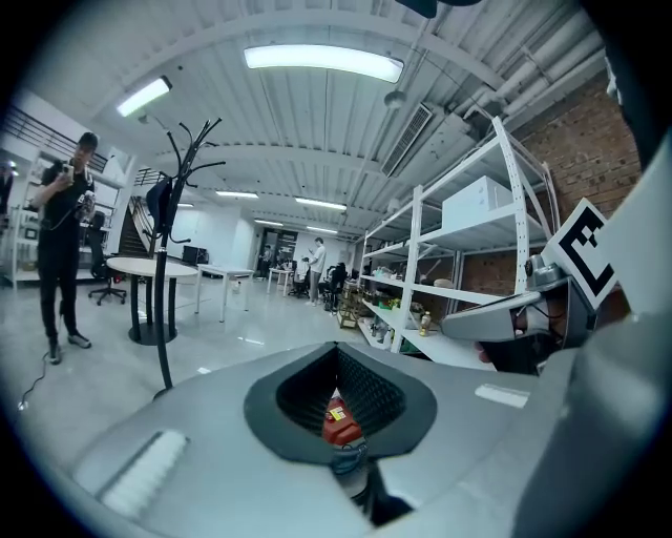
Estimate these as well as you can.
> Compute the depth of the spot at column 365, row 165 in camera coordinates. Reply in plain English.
I'd estimate 2.25 meters.
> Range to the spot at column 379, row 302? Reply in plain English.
I'd say 2.27 meters.
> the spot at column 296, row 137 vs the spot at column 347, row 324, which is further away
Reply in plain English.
The spot at column 347, row 324 sits farther back.
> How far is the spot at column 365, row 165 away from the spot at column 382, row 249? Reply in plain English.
It comes to 1.37 meters.
